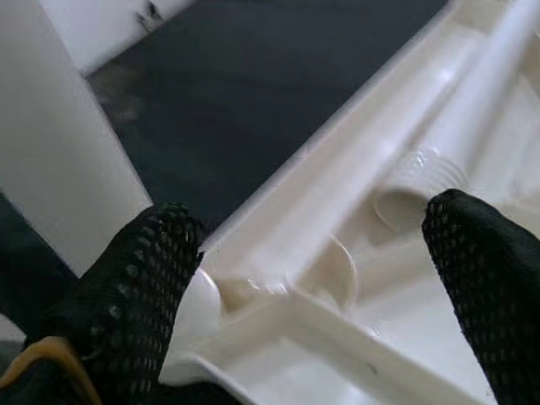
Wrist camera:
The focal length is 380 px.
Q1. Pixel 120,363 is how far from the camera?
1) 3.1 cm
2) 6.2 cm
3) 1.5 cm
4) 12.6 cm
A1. 2

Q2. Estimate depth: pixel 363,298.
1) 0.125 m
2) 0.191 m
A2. 2

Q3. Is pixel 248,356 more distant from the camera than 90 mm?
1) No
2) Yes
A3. 2

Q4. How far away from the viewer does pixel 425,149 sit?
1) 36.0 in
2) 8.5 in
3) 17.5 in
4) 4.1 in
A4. 2

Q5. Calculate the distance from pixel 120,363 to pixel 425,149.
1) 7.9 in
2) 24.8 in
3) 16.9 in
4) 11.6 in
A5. 1

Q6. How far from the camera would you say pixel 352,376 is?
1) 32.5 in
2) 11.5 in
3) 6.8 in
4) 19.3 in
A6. 3

